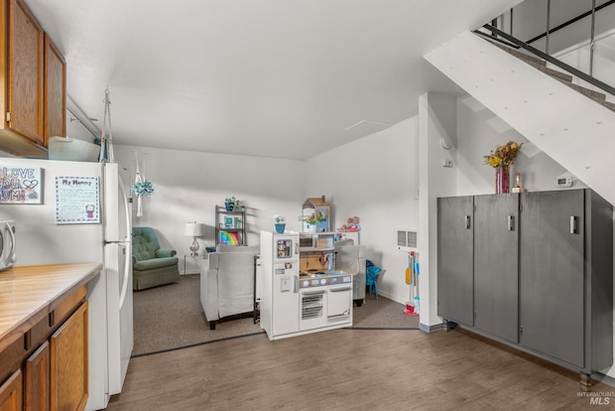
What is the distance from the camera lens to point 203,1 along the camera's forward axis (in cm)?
196

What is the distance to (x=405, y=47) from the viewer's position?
8.37 ft

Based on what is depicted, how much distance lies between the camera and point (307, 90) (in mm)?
3435

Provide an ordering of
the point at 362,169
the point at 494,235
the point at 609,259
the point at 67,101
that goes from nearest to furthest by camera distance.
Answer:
the point at 609,259 < the point at 494,235 < the point at 67,101 < the point at 362,169

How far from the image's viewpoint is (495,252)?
2924 millimetres

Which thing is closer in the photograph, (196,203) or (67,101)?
(67,101)

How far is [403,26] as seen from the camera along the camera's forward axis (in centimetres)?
226

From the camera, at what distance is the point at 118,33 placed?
7.59 feet

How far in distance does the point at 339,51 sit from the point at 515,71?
51.2 inches

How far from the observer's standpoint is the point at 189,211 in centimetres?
668

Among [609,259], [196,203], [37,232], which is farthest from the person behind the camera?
[196,203]

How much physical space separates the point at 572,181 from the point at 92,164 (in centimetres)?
379

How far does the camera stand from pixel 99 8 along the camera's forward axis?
6.64 ft

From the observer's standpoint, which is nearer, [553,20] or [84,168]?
[84,168]

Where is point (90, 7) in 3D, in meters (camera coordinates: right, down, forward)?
(-1.41, -1.29, 2.01)

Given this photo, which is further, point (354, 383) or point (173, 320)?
point (173, 320)

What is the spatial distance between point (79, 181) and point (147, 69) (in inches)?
54.1

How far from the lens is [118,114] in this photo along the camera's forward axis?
4.24 m

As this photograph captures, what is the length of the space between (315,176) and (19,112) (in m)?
5.70

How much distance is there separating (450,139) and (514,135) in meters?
0.64

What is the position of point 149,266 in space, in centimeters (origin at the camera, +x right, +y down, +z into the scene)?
(-265, 102, 520)

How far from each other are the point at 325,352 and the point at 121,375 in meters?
1.70

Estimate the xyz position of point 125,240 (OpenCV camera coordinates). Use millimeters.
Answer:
(-1423, 275, 2427)
